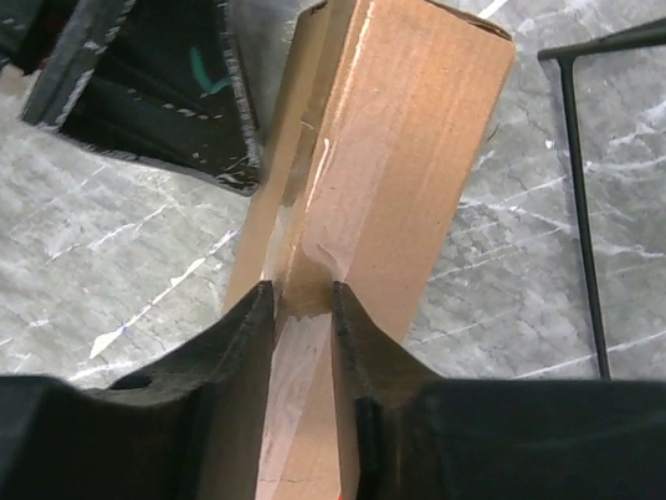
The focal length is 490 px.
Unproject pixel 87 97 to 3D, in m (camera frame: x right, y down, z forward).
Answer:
(-0.074, -0.046, 0.143)

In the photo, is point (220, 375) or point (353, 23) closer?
point (220, 375)

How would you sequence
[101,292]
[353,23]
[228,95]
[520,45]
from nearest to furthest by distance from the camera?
[353,23], [228,95], [520,45], [101,292]

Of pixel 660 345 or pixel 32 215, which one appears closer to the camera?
pixel 32 215

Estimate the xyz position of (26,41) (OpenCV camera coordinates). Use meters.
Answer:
(-0.081, -0.055, 0.124)

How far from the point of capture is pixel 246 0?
0.707 ft

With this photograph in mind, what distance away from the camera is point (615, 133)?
0.796ft

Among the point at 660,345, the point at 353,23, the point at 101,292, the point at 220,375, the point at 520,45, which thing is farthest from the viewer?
the point at 660,345

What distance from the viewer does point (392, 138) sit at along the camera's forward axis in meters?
0.140

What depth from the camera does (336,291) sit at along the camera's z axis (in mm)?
135

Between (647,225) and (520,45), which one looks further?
(647,225)

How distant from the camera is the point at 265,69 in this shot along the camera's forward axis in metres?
0.225

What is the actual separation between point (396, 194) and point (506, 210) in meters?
0.126

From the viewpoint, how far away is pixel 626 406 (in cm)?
3.4

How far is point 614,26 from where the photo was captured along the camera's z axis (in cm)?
22.7

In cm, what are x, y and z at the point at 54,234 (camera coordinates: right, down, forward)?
(-14.3, -0.8, 24.4)

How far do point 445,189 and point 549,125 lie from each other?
122mm

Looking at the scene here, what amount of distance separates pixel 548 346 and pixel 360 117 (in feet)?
0.667

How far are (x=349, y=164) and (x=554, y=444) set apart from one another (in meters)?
0.115

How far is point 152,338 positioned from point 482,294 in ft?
0.593

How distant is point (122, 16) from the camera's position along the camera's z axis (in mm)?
121

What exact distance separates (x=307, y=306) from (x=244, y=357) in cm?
6.4

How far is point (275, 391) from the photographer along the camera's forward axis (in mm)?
161
